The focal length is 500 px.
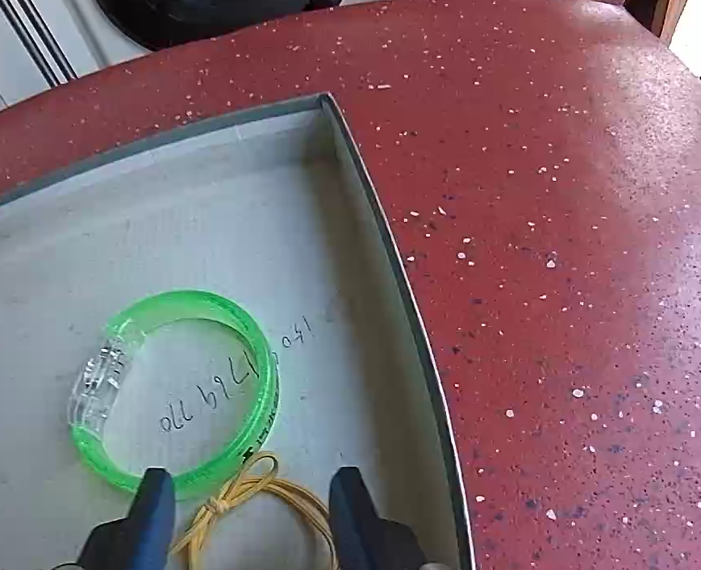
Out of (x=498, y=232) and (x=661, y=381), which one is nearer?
(x=661, y=381)

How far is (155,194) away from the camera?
223 mm

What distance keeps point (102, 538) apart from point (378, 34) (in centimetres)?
32.8

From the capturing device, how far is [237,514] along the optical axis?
0.138 meters

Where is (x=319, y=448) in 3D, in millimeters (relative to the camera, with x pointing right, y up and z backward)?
(-9, -51, -150)

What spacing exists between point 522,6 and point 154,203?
31.3cm

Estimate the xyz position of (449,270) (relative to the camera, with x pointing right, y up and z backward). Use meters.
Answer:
(0.039, 0.006, -0.191)

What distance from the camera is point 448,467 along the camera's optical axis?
116mm

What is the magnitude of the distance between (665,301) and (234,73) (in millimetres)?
274

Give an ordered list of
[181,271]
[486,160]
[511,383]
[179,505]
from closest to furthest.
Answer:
1. [179,505]
2. [511,383]
3. [181,271]
4. [486,160]

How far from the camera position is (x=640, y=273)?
0.605 ft

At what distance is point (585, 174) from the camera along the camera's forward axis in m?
0.218

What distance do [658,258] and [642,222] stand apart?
20 millimetres

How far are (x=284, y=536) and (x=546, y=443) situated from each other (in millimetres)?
89

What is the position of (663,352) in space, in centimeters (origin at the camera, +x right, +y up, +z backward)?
(12.3, -2.0, -16.3)

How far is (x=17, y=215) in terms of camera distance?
0.210 m

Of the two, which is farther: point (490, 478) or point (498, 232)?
point (498, 232)

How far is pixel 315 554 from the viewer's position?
130 millimetres

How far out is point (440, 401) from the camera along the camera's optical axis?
124mm

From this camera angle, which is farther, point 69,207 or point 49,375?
point 69,207

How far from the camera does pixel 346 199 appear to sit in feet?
0.677

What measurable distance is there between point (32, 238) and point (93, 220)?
3.7 centimetres

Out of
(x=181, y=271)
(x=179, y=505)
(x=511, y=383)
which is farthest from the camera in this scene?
(x=181, y=271)
